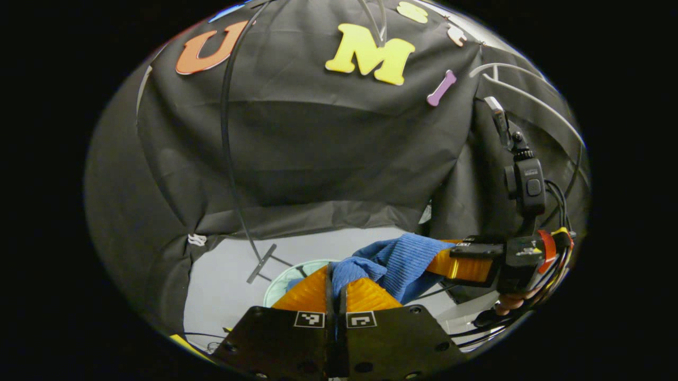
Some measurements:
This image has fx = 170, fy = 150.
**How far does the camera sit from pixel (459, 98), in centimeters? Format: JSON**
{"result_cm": 55.7}

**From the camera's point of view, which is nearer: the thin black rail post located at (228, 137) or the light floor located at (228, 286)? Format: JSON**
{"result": "thin black rail post"}

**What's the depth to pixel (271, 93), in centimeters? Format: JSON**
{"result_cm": 40.7}

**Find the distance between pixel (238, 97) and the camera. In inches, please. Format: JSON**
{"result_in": 14.9}

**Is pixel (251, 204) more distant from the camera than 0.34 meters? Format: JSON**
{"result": true}

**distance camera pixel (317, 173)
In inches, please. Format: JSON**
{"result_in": 27.1}

